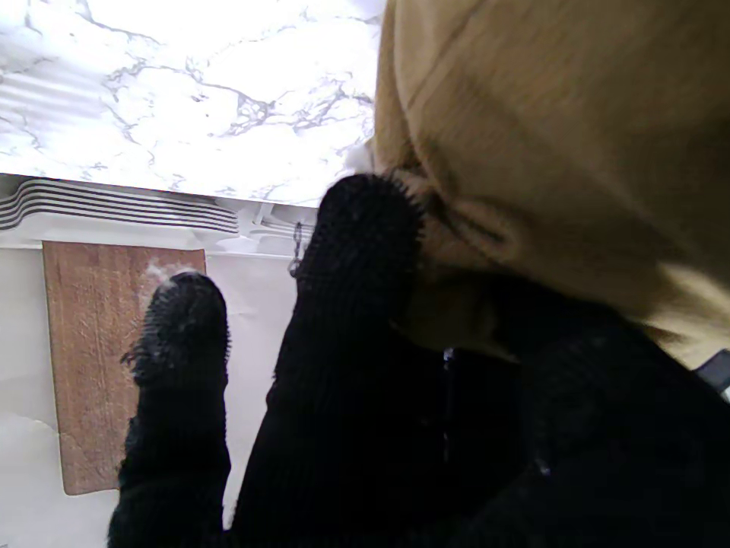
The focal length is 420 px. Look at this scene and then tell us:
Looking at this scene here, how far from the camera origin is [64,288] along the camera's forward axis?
15.89 inches

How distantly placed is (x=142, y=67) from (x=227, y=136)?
0.105 metres

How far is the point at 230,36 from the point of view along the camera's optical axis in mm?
194

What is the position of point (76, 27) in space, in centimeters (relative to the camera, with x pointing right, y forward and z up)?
(-12.2, 17.8, 10.4)

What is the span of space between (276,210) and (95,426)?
0.341m

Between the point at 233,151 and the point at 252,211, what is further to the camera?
the point at 252,211

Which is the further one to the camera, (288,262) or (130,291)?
(288,262)

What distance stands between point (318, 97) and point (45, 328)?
335 millimetres

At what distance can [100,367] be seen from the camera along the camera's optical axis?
417mm

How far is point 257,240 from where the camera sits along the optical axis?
0.580m

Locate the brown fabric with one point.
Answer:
(586, 153)

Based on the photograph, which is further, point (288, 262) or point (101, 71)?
point (288, 262)

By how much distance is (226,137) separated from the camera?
31.8 cm

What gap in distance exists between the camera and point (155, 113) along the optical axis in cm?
26.7

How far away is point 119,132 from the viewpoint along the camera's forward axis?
292 millimetres

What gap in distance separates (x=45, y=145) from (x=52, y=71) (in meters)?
0.121

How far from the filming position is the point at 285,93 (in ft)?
0.832

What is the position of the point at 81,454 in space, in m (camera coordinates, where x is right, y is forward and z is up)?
(-0.267, 0.393, -0.170)
